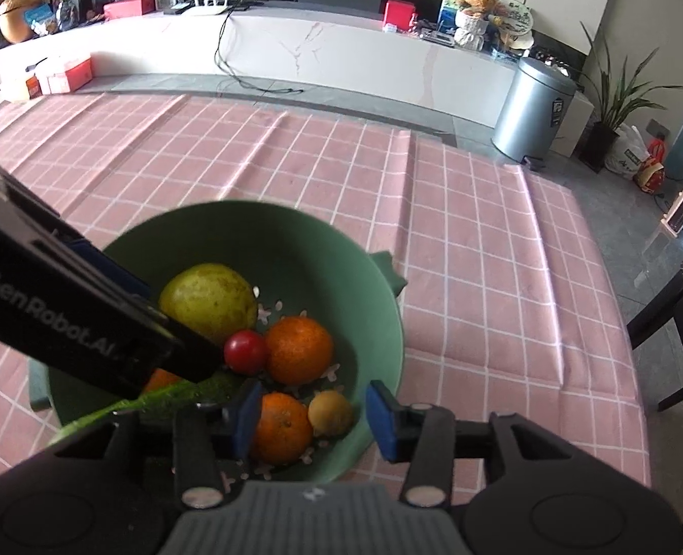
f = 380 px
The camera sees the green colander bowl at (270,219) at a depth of 0.252 metres.
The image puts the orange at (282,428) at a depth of 0.199 metres.
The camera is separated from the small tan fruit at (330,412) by 0.202 metres.
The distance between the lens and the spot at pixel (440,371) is 0.277 metres.
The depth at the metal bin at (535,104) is 1.180 metres.
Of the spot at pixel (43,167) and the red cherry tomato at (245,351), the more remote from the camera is the spot at pixel (43,167).
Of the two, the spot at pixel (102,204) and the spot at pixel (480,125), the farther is the spot at pixel (480,125).
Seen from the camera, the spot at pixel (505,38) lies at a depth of 1.336 metres.
